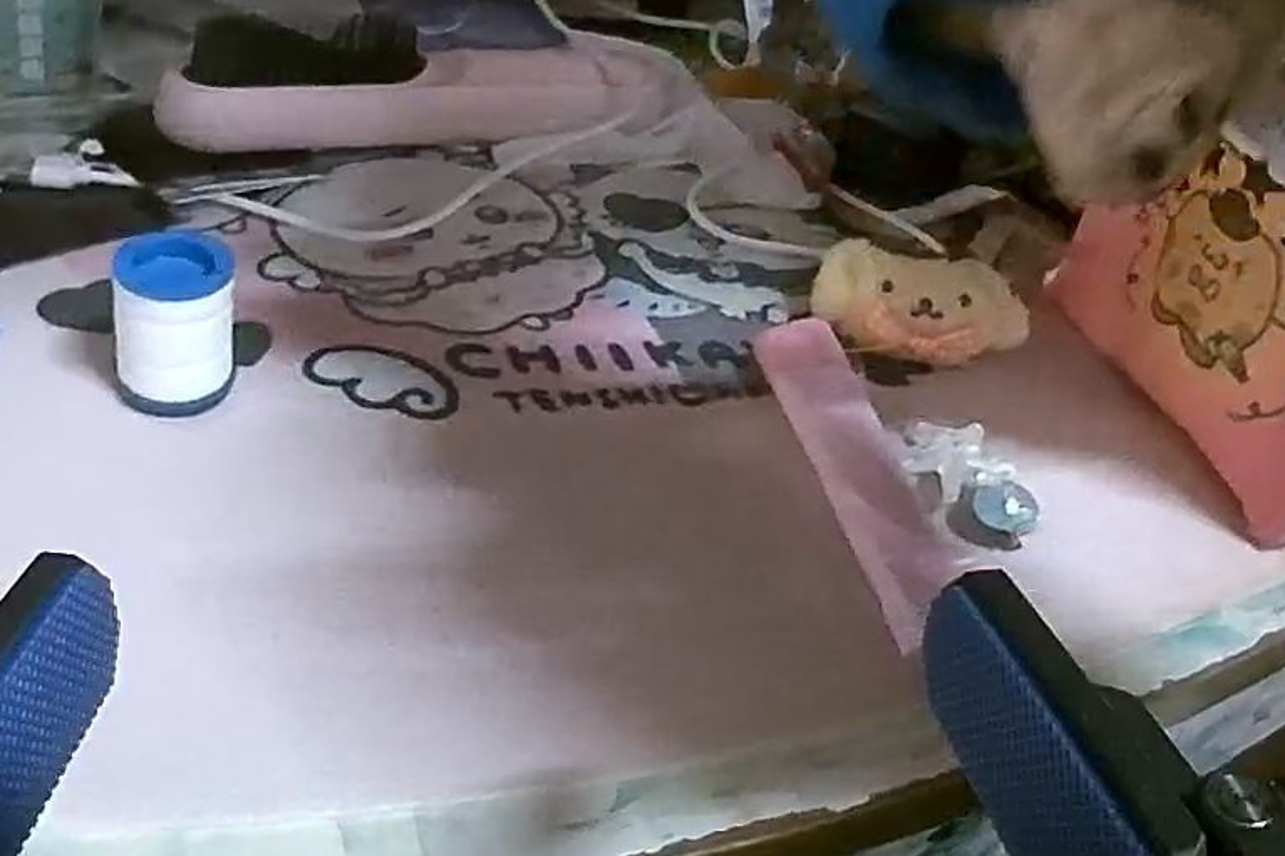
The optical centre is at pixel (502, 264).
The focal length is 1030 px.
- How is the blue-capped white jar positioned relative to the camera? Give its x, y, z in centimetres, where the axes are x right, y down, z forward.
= -7.6, 0.9, 22.2
